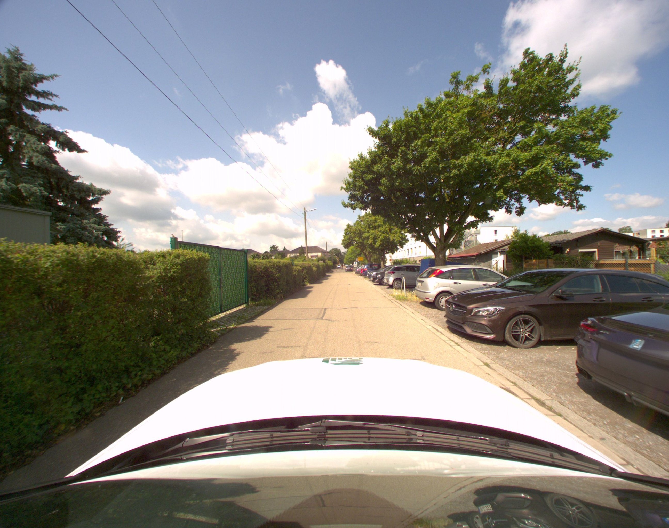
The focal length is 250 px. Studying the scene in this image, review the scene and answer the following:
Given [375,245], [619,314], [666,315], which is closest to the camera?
[666,315]

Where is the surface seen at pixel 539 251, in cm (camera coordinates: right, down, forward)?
(1041, -59, 1301)

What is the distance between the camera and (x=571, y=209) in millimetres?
8789

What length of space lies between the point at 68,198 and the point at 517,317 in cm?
2167

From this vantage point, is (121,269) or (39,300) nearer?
(39,300)

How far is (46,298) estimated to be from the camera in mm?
2329

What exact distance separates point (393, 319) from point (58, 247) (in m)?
6.42

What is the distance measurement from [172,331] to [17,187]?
584 inches

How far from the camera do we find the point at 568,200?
28.7ft

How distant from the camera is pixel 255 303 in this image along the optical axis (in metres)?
9.78

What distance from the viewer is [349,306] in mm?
9174

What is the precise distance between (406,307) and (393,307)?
1.43 feet

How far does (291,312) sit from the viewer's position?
805 cm

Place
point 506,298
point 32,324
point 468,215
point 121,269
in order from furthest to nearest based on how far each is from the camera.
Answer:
point 468,215 → point 506,298 → point 121,269 → point 32,324

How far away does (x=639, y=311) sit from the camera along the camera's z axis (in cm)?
273

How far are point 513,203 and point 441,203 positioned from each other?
3.47 metres

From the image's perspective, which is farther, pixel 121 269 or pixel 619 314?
pixel 121 269

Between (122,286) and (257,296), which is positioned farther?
(257,296)

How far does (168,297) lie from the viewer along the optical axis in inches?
168

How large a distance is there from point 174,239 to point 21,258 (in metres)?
3.54

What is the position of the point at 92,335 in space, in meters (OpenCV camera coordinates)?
(-2.65, 0.78, 2.70)

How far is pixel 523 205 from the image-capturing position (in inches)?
424

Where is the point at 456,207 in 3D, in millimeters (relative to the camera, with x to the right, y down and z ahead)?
(4986, -2284, 10586)
